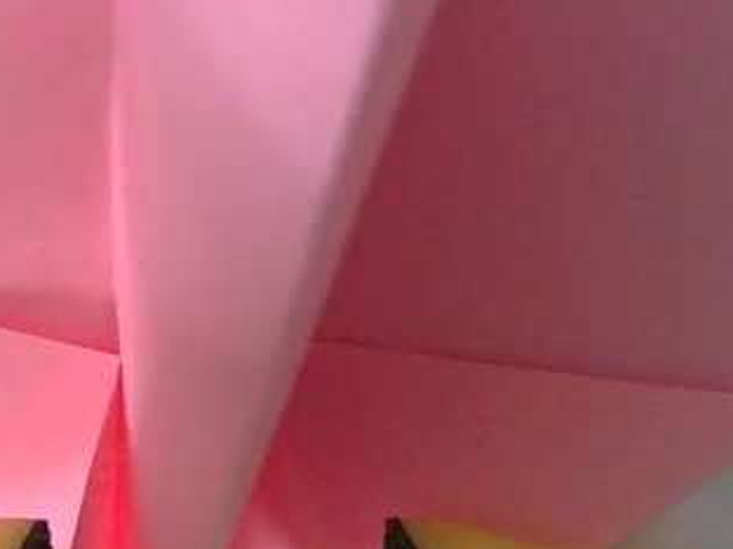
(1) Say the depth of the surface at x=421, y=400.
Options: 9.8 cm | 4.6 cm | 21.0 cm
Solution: 9.8 cm
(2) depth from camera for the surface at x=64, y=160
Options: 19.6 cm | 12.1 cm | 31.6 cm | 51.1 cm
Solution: 12.1 cm
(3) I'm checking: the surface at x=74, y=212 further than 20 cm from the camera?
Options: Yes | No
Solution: No
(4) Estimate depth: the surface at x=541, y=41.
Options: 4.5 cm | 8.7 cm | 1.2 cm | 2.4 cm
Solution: 8.7 cm
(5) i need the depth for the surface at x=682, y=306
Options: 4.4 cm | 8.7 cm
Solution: 8.7 cm
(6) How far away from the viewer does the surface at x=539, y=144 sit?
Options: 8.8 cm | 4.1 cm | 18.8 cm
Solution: 8.8 cm
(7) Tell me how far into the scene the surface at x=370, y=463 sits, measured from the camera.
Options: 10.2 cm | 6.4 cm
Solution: 10.2 cm
